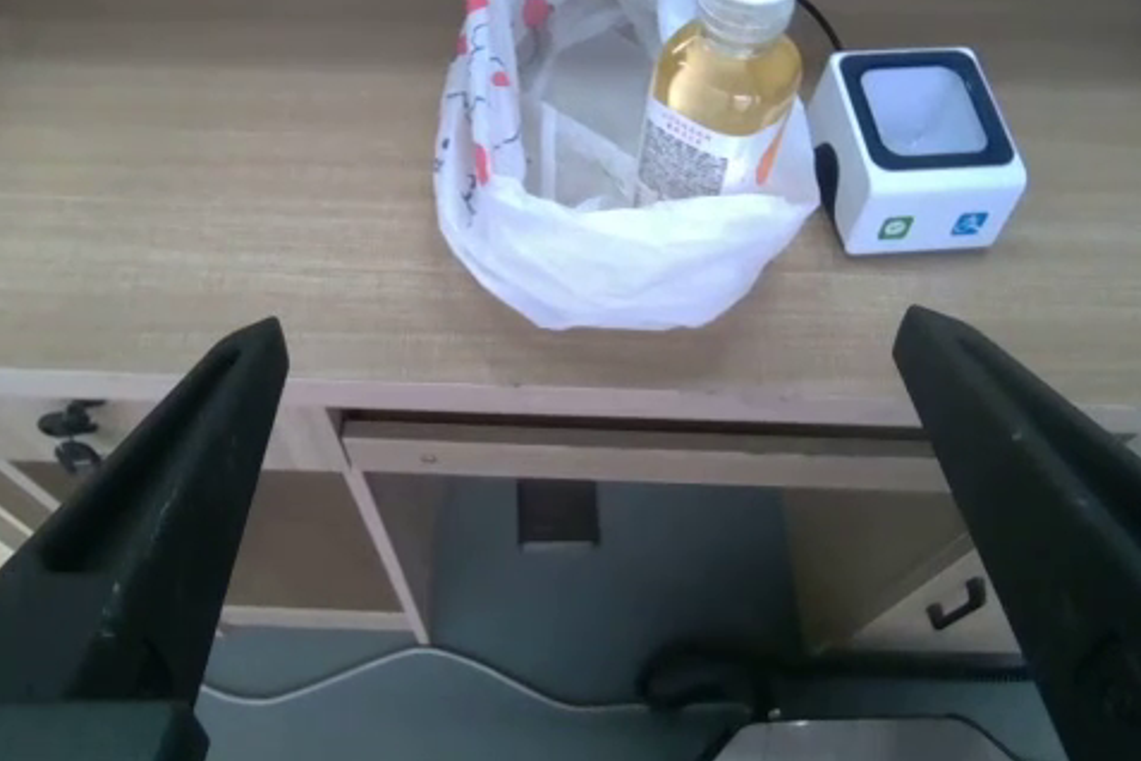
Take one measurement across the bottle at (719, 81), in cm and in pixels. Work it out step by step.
True span ≈ 6.3 cm
Opposite edges: (656, 69), (794, 97)
Span in the image = sqrt((794 - 656)^2 + (97 - 69)^2) = 141 px
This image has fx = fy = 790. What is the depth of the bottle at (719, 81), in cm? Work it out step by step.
Distance from the camera = focal length * true span / span in the image = 790 * 6.3 / 141 = 35.3 cm
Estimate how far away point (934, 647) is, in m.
0.944
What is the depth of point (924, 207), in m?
0.442
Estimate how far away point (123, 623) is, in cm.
7.7
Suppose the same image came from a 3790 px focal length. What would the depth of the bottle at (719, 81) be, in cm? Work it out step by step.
Distance from the camera = focal length * true span / span in the image = 3790 * 6.3 / 141 = 169.3 cm
